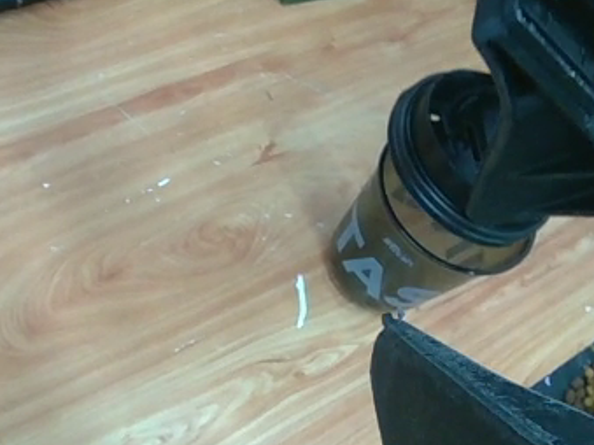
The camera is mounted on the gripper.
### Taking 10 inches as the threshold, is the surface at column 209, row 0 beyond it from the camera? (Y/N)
Y

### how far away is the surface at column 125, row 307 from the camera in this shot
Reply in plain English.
Depth: 16 inches.

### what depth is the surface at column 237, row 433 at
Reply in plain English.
Roughly 16 inches from the viewpoint.

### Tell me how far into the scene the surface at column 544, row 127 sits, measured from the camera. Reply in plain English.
It's about 11 inches away.

